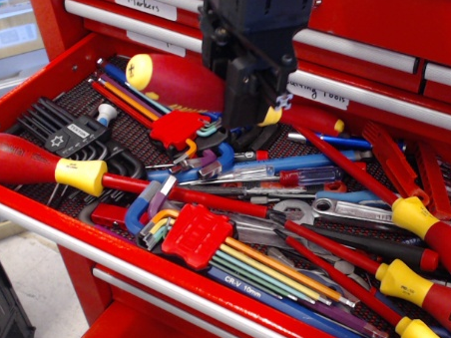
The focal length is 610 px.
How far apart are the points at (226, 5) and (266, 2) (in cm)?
2.3
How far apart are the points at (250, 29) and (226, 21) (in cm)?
1.5
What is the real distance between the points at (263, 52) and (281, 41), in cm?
1.7
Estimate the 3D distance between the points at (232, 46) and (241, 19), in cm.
3.0
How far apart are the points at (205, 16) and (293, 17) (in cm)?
6.6
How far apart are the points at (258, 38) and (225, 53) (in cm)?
4.2
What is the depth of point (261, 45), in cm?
31.7
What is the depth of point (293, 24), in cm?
33.7
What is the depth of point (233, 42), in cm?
34.9
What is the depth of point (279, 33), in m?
0.329
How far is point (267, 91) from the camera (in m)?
0.324
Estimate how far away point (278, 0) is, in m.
0.320
